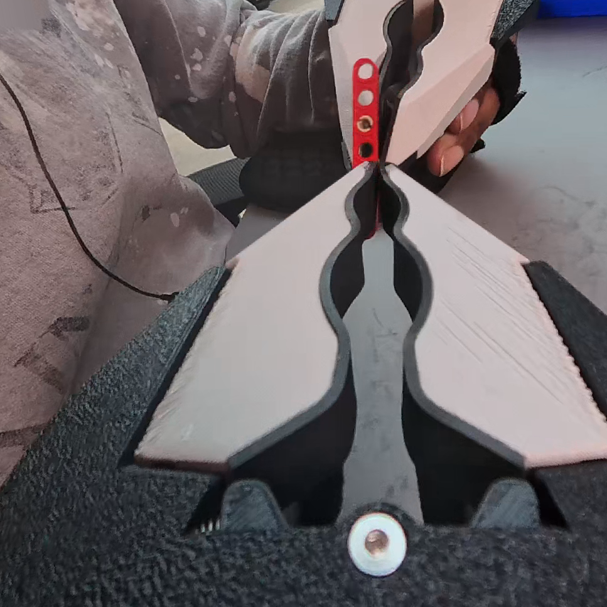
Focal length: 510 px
> Which is nearer to us in this shot, the point at (165, 34) or the point at (209, 398)?
The point at (209, 398).
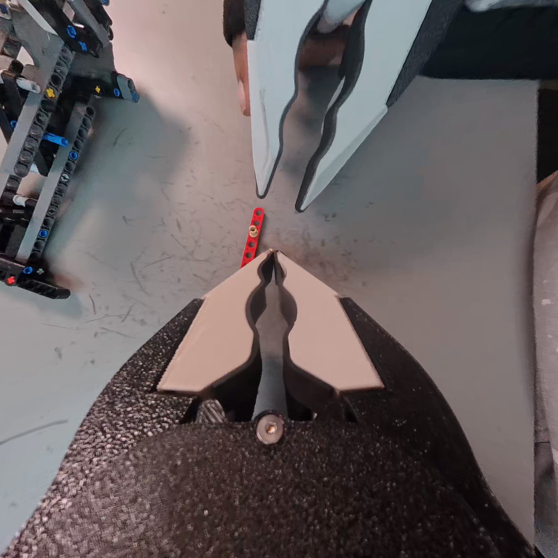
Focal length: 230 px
> Which is nearer to us in this shot, the point at (292, 57) or the point at (411, 268)?
The point at (292, 57).
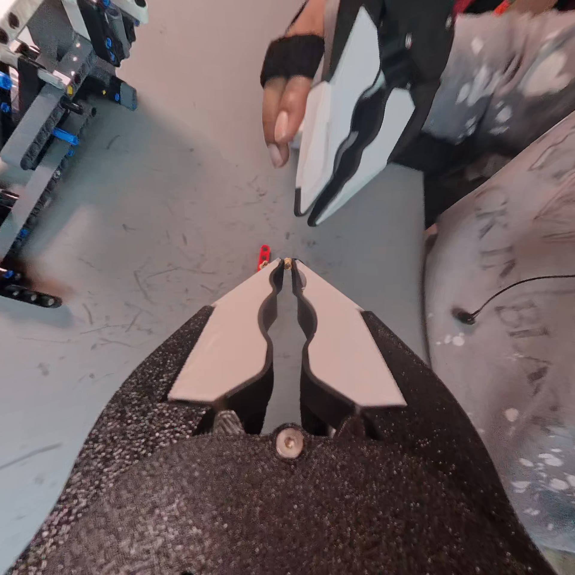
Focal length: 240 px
> Which is nearer to us in this shot, the point at (391, 526) or the point at (275, 53)?
The point at (391, 526).
